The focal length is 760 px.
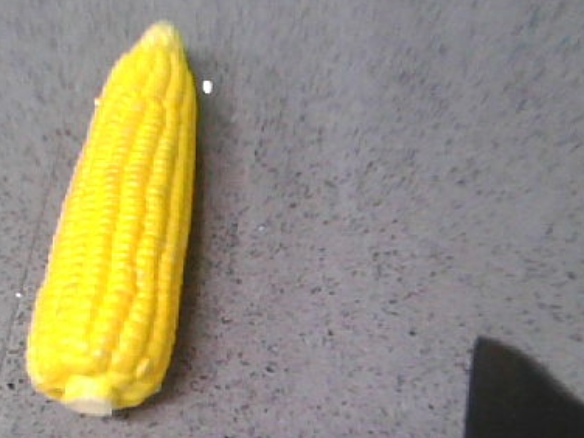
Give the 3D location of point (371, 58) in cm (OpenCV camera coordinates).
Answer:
(3.8, -7.8, 37.6)

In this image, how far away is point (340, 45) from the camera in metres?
0.38

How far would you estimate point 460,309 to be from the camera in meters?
0.30

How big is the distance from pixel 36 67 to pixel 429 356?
0.759 feet

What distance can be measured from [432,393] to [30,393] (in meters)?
0.15

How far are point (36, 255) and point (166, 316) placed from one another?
85 mm

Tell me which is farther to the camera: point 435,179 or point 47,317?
point 435,179

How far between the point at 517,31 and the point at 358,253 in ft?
0.50

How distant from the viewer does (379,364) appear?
287mm

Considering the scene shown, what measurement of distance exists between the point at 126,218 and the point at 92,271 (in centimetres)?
2.4

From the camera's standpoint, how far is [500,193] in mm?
332

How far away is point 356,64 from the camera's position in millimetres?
373

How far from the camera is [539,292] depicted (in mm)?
306

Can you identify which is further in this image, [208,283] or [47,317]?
[208,283]

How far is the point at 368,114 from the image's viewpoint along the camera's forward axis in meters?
0.35

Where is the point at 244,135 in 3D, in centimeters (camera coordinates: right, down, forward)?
(-2.2, -3.8, 34.7)

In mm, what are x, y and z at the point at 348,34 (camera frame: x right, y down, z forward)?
(28, -91, 385)

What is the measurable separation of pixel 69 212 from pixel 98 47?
13.5cm

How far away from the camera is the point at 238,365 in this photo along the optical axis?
11.24 inches

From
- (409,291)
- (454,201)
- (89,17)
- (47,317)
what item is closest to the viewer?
(47,317)

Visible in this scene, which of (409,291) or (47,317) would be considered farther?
(409,291)

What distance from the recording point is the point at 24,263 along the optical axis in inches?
12.12

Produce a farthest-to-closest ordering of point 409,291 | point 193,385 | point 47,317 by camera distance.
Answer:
point 409,291
point 193,385
point 47,317
